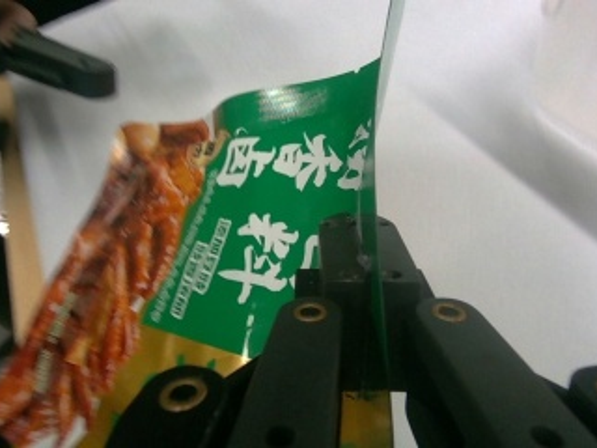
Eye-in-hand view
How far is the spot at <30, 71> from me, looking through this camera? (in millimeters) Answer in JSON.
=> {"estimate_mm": 182}
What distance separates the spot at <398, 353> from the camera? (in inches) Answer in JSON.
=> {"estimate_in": 3.0}
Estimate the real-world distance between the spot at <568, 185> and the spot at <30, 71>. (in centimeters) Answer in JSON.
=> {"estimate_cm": 24.3}
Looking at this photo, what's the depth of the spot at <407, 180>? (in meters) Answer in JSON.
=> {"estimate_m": 0.197}
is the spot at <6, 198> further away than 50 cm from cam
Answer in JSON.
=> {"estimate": false}
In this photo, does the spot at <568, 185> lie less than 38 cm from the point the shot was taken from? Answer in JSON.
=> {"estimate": true}
